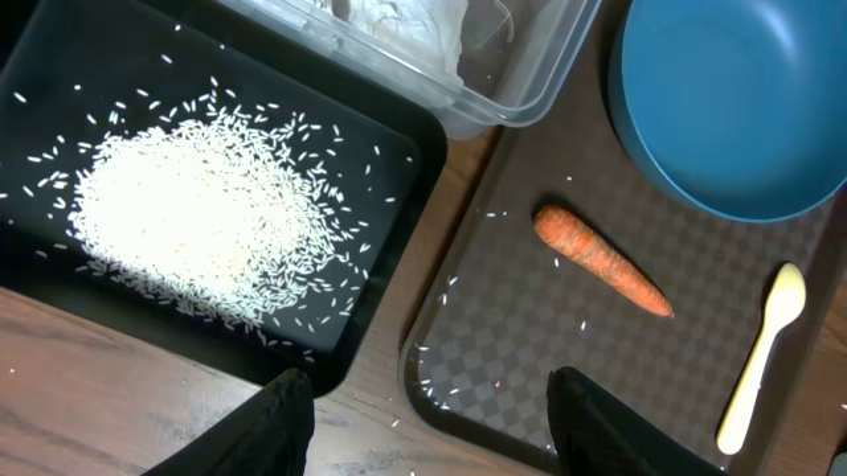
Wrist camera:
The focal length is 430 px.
Along the approach axis, how far is the carrot seen at (565, 233) ahead of the jaws?
(a) 19.9 centimetres (b) 37.9 centimetres

a

Along the approach axis, how far is the dark brown serving tray seen at (495, 336) ahead of the jaws?
(a) 17.6 centimetres (b) 26.3 centimetres (c) 7.9 centimetres (d) 11.8 centimetres

a

Tell me whether the dark brown serving tray seen at (495, 336) is left or right of the end effector.
(a) right (b) left

a

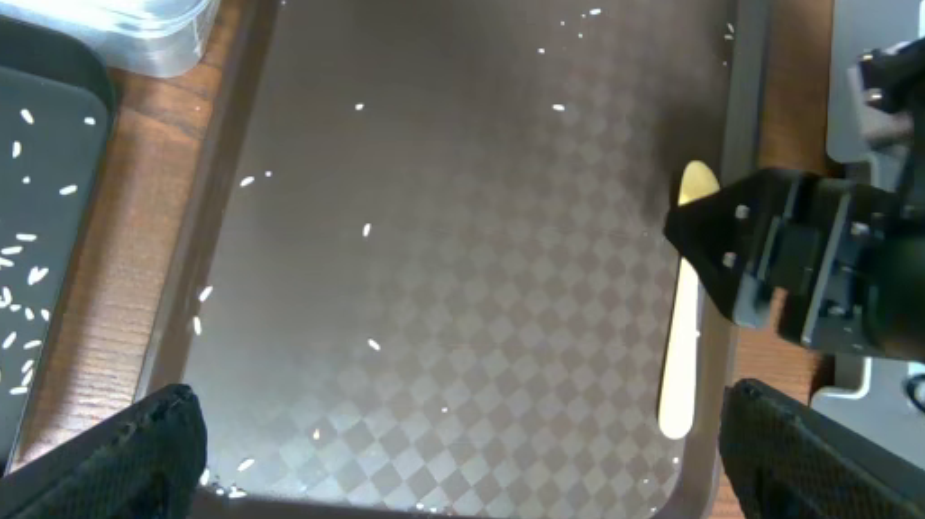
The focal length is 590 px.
Along the approach axis, how far is the dark brown serving tray seen at (498, 62) ahead of the jaws?
(a) 13.3 centimetres (b) 25.1 centimetres

b

Tell me whether the dark brown serving tray seen at (498, 62) is left or right of the end effector.
(a) right (b) left

a

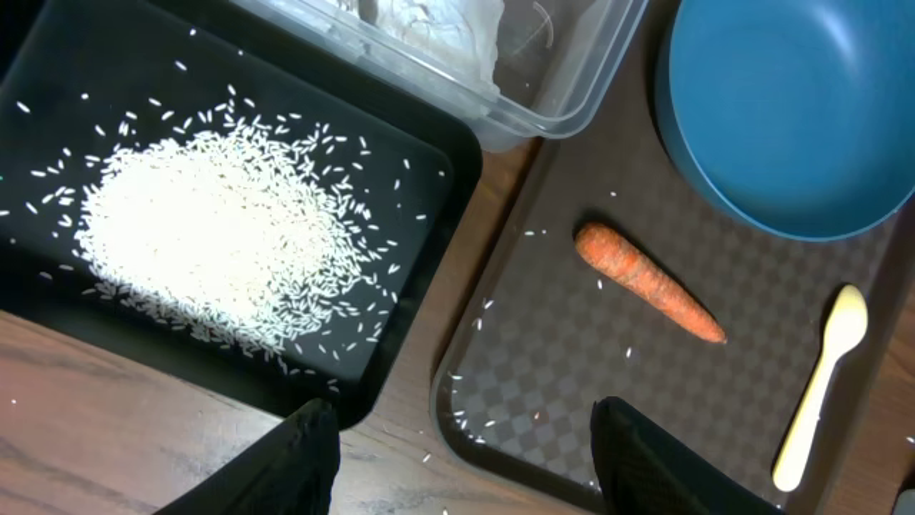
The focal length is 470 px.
Along the approach axis, how far is the dark brown serving tray seen at (541, 364) ahead of the jaws?
(a) 34.7 centimetres (b) 17.8 centimetres

b

Tell me whether the carrot seen at (605, 249) is left or right of the end effector.
(a) left (b) right

b

